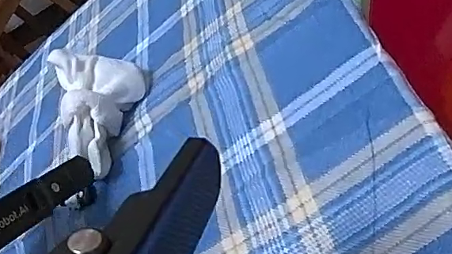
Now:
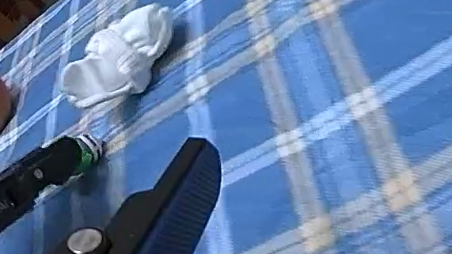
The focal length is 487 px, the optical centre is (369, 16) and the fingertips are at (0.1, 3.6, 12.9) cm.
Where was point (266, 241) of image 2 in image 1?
out of view
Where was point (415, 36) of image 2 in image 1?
[318, 63]
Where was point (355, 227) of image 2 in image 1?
[266, 239]
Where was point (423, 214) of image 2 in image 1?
[319, 224]
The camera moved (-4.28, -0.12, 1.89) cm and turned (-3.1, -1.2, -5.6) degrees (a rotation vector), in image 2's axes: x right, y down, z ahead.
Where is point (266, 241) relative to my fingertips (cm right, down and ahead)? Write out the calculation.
In image 1: out of view, so can't triangulate
Depth ≈ 18.2 cm
Right of the camera ≈ -4.2 cm
Down from the camera ≈ 9.2 cm
From the fingertips = (right, down, depth) - fingertips = (-4.2, 9.2, 18.2) - (0.1, 3.6, 12.9) = (-4.3, 5.6, 5.3) cm
Between the fingers? no
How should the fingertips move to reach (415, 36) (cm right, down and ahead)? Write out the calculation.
In image 1: (318, 63)
Lens distortion: small
Corrected for the turn = (318, 63) rotated by (3.1, 1.2, 5.6) degrees = (325, 32)
Disparity in x = 325 - 415 = -90 px
Pixels from centre = 325 - 369 = -44 px
Depth = (focal length × move right - pixels from centre × move ahead) / disparity = (487 × (-4.28) - (-44) × 1.89) / (-90) = (-2084.36 - (-83.16)) / (-90) = -2001.2 / (-90) = 22.2 cm
Right of the camera = (x - centre x) × depth / focal length = (415 - 369) × 22.2 / 487 = 2.1 cm
Down from the camera = (y - centre y) × depth / focal length = (36 - 16) × 22.2 / 487 = 0.9 cm
From the fingertips = (right, down, depth) - fingertips = (2.1, 0.9, 22.2) - (0.1, 3.6, 12.9) = (2.0, -2.7, 9.3) cm
Between the fingers? no
